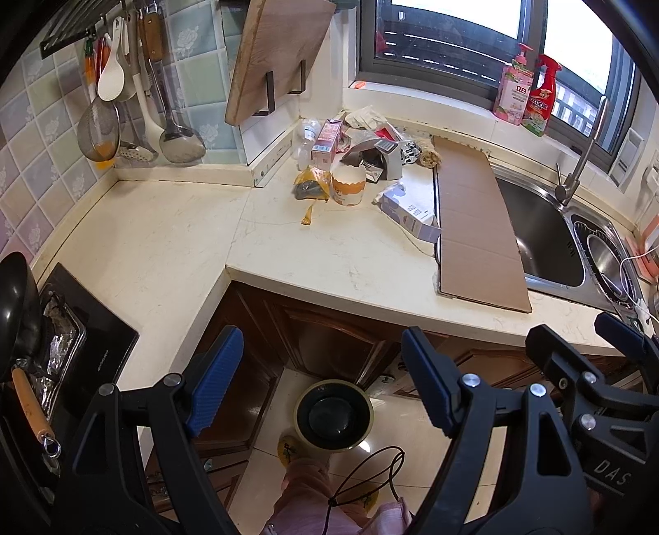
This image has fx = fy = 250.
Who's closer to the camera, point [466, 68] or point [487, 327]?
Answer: point [487, 327]
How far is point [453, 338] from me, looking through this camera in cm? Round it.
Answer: 35
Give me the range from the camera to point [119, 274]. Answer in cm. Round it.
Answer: 37
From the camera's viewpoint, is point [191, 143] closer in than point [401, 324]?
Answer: No
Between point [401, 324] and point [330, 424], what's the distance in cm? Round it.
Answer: 74
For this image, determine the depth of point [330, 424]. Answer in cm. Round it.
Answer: 85
